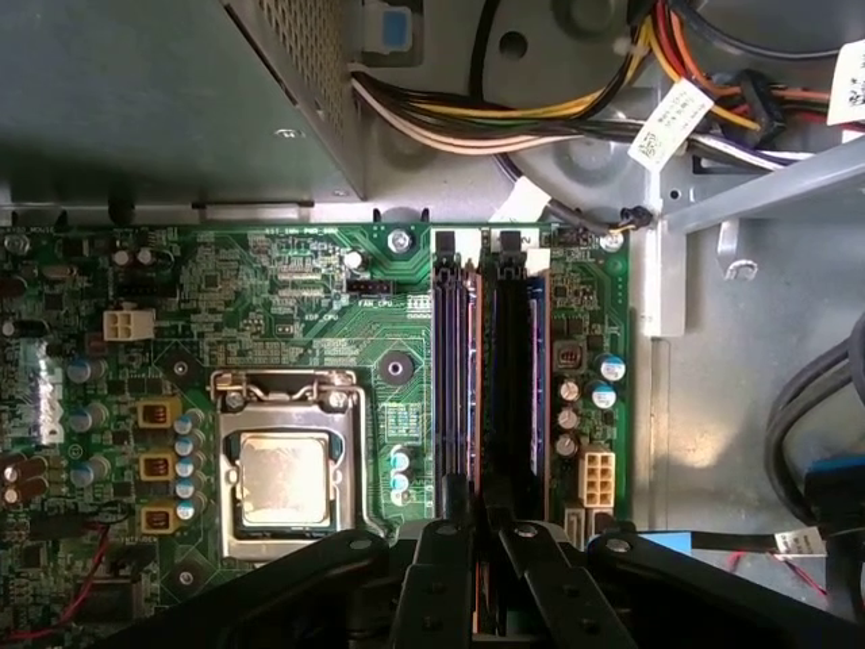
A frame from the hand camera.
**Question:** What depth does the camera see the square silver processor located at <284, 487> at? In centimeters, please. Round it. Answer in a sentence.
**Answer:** In this image, the depth of the square silver processor located at <284, 487> is roughly 18 centimeters.

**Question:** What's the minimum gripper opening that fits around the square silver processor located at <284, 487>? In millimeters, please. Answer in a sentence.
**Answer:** Side to side, the width of the square silver processor located at <284, 487> is about 30 millimeters.

